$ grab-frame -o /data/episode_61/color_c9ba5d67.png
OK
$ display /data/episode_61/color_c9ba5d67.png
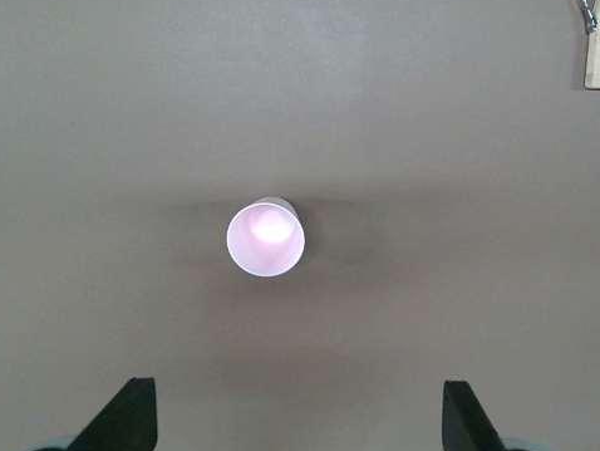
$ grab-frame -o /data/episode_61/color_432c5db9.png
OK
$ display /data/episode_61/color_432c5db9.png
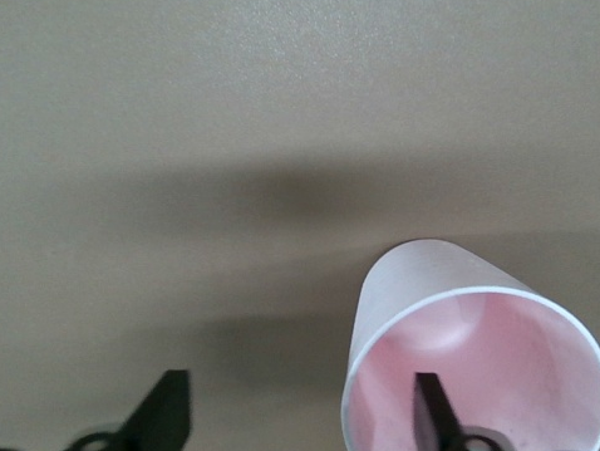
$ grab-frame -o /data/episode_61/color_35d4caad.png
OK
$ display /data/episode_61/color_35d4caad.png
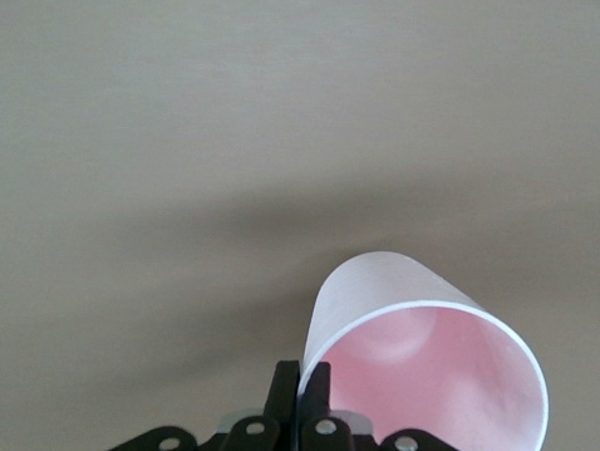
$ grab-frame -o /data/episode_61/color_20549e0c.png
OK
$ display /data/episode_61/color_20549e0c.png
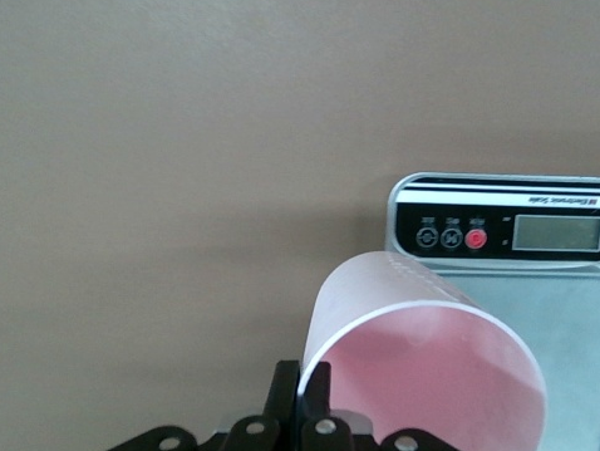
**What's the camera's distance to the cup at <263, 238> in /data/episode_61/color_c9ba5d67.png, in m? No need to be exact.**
I'd say 0.56m.

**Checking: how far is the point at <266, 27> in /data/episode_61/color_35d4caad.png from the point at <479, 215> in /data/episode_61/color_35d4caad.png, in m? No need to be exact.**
Around 0.17m, point to point.

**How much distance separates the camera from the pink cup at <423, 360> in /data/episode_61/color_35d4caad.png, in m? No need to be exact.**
About 0.23m.

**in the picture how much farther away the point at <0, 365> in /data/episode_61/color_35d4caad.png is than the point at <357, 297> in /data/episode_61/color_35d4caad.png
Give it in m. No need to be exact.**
Something like 0.14m.

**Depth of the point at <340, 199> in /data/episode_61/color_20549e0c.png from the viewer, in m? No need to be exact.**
That's 0.30m.

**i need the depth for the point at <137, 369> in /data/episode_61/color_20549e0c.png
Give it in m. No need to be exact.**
Close to 0.33m.

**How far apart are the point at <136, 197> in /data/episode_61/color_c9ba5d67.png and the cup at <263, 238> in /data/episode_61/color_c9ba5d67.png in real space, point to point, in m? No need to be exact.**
About 0.15m, straight-line.

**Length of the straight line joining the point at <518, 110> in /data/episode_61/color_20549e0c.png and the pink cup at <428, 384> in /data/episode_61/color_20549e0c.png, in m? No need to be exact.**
Estimated: 0.17m.

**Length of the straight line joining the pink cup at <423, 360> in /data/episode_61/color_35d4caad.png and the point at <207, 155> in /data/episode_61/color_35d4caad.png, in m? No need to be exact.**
Just about 0.16m.

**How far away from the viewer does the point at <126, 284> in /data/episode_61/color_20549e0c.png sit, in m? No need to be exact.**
Maybe 0.32m.

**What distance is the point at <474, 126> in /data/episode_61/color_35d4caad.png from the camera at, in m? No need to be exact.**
That's 0.28m.

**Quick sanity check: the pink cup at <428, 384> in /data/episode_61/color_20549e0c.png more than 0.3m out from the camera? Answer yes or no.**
no

